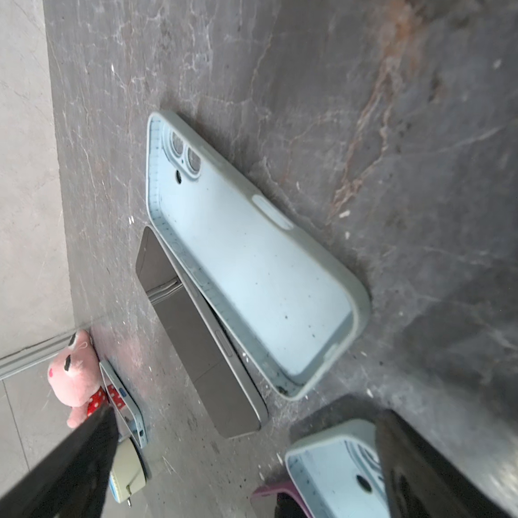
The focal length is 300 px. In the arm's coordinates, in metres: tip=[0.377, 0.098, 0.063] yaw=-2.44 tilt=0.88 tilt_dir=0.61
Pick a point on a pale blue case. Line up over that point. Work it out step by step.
Pale blue case: pixel (292, 307)
Going straight down, the gripper lands at: (333, 350)
Offset right in the image ~ -0.025 m
Offset up in the image ~ 0.006 m
Image right, in the arm's axes = (cos(yaw), sin(yaw)) = (cos(-2.44), sin(-2.44)) = (-0.764, -0.645)
Image up, in the arm's axes = (-sin(yaw), cos(yaw)) = (0.645, -0.764)
Move = offset right * image right + offset up * image up = -0.025 * (-0.764, -0.645) + 0.006 * (0.645, -0.764) = (0.023, 0.012) m
Goal = tip + move = (0.377, 0.098) + (0.023, 0.012) = (0.400, 0.110) m
Length of the move = sqrt(0.023**2 + 0.012**2) = 0.026 m
Lined up before the move (within 0.02 m)? 0.026 >= 0.02, so no
